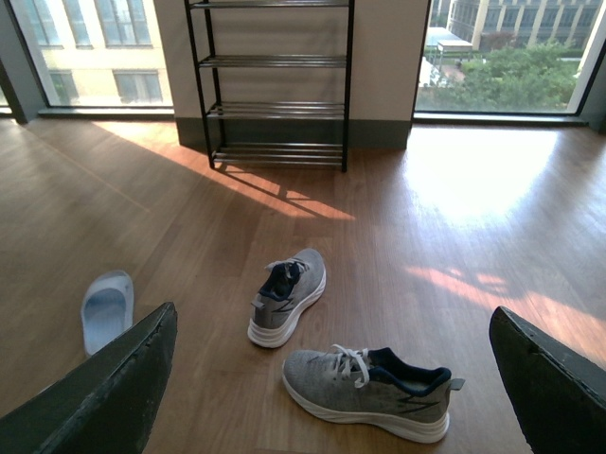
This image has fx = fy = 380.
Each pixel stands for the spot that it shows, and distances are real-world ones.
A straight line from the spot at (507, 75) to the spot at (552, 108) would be 29 cm long.
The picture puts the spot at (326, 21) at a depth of 123 cm.
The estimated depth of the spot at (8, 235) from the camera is 102 cm.
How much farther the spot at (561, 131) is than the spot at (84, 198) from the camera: 46 cm.
